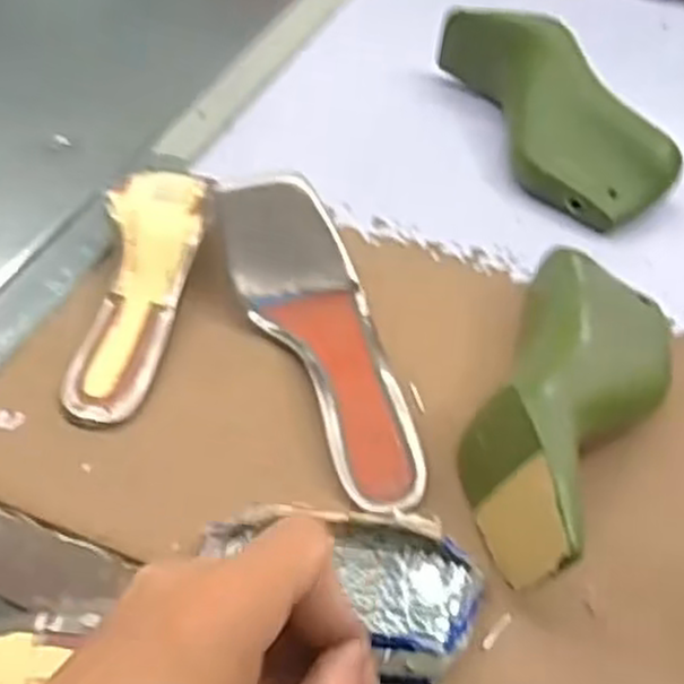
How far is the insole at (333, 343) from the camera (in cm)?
51.8
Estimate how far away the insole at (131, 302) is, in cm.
55.4
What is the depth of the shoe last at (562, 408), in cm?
48.5
